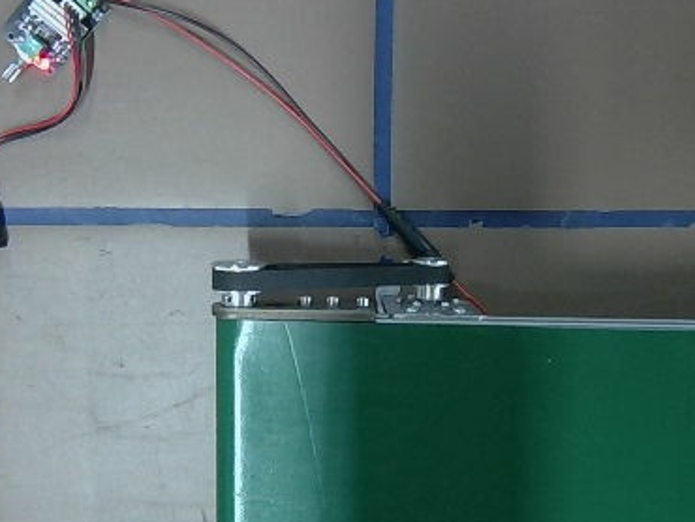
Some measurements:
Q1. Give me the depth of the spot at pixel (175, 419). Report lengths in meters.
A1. 0.505 meters

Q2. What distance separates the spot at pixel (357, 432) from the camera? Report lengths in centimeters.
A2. 43.4 centimeters

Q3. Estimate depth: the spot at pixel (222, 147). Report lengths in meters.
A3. 0.487 meters

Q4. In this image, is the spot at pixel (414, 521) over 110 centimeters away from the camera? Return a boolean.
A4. false

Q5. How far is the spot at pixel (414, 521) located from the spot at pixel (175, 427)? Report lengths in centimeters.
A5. 15.4 centimeters

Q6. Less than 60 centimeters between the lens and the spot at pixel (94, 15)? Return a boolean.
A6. true

